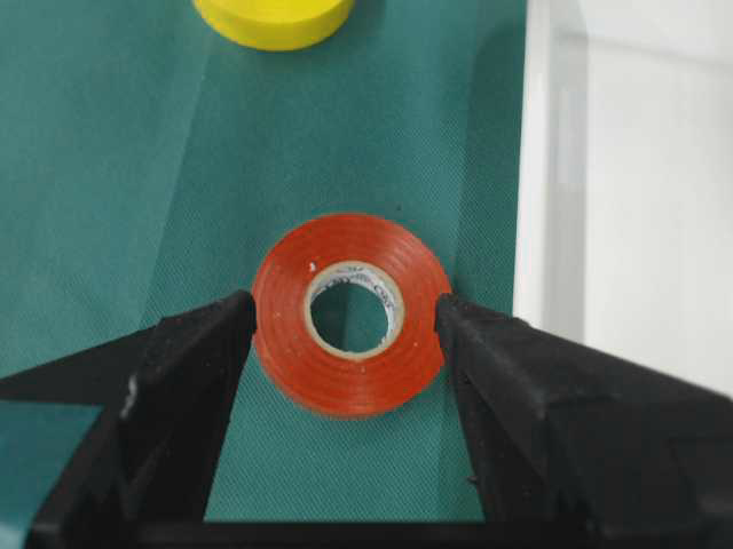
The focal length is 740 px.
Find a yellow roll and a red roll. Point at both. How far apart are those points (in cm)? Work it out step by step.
Yellow roll: pixel (276, 25), depth ≈ 30.2 cm
Red roll: pixel (370, 252), depth ≈ 27.6 cm
Offset across the image ≈ 10.0 cm
Depth offset = 30.2 - 27.6 = 2.6 cm
Straight-line distance = √(offset across the image² + depth offset²) = √(10.0² + 2.6²) = 10.3 cm
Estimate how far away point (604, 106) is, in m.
0.331
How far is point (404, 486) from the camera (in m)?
0.269
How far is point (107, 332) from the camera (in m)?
0.272
